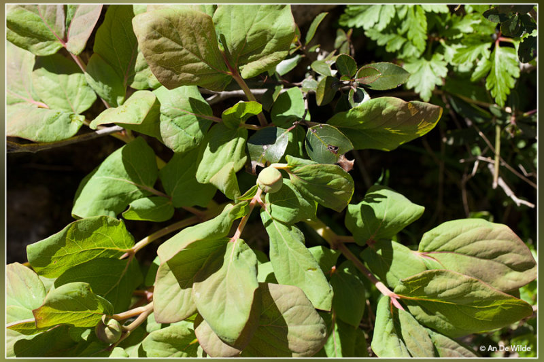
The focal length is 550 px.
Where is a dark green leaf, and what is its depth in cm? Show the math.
Location: (79, 244)
Opposite edges: (29, 261), (127, 231)
Apparent size = √((127 − 29)² + (261 − 231)²) = 102 px
Real size ≈ 5.2 cm
Depth = focal length × real size ÷ apparent size = 550 × 5.2 ÷ 102 = 28.0 cm
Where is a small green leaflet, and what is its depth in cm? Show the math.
Location: (459, 303)
Opposite edges: (394, 291), (531, 314)
Apparent size = √((531 − 394)² + (314 − 291)²) = 139 px
Real size ≈ 6.8 cm
Depth = focal length × real size ÷ apparent size = 550 × 6.8 ÷ 139 = 26.9 cm
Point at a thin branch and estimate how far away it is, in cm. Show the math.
Location: (60, 143)
Opposite edges: (7, 150), (123, 130)
Apparent size = √((123 − 7)² + (150 − 130)²) = 118 px
Real size ≈ 6.5 cm
Depth = focal length × real size ÷ apparent size = 550 × 6.5 ÷ 118 = 30.3 cm
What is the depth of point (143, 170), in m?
0.303
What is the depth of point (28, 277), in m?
0.286
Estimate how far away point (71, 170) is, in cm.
41.2
